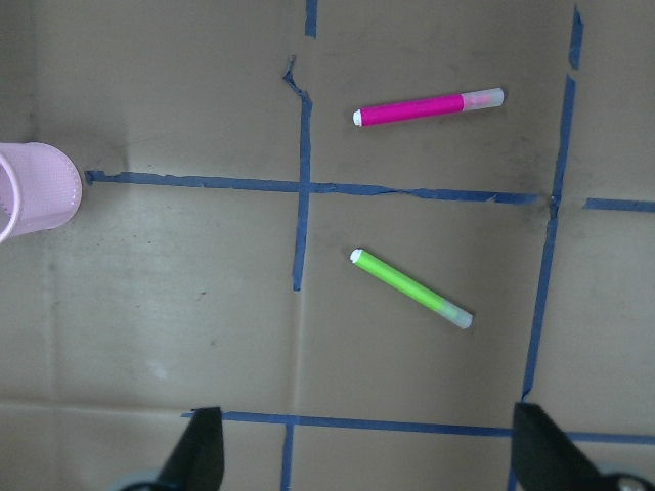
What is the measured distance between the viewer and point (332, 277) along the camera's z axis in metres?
0.46

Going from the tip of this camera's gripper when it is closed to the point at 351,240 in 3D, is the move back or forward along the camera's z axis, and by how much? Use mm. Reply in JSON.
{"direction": "forward", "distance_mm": 297}

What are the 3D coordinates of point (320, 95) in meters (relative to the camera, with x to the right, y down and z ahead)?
(-0.011, -0.135, 0.435)

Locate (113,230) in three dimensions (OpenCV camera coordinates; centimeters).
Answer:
(-21.3, -1.2, 45.8)

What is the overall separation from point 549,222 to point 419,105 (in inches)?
6.60

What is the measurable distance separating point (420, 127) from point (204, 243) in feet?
0.77

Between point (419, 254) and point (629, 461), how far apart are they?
318 mm

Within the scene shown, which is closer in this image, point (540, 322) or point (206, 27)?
point (206, 27)

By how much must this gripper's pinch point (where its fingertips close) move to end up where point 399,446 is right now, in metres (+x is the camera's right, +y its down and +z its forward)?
(0.058, 0.152, 0.333)

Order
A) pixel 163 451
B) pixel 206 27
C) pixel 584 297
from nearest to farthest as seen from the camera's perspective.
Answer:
pixel 206 27
pixel 584 297
pixel 163 451

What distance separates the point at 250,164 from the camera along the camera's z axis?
0.45 metres

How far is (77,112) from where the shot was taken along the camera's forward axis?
43.9 centimetres

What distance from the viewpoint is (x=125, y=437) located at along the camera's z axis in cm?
49.5

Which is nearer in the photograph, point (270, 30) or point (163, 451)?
point (270, 30)

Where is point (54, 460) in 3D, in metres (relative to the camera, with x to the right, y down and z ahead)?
(-0.297, 0.233, 0.501)

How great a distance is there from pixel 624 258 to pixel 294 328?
1.080 ft

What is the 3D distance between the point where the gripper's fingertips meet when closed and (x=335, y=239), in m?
0.30

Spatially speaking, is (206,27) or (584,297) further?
(584,297)

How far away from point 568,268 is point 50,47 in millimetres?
528

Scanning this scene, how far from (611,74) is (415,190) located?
0.673 ft

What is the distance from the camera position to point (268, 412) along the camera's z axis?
0.49 meters

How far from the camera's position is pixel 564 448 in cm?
11.7

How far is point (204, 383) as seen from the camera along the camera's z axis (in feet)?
1.59

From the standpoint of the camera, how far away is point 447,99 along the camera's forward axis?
42.3 centimetres

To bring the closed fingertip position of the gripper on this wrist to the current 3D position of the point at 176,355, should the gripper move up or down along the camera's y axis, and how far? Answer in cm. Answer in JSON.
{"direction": "down", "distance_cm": 5.4}

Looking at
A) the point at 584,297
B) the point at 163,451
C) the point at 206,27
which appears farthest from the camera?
the point at 163,451

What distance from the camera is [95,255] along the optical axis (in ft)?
1.52
